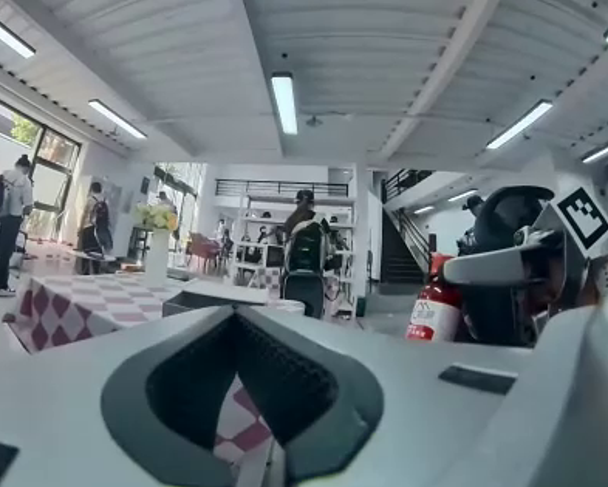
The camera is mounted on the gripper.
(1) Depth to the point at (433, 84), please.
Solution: 221.8 cm
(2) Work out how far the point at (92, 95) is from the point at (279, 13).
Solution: 325.6 cm
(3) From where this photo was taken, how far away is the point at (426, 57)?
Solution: 196.8 cm
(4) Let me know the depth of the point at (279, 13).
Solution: 140.3 cm
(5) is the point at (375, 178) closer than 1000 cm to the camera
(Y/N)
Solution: Y
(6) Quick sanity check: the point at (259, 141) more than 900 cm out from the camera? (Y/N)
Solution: N
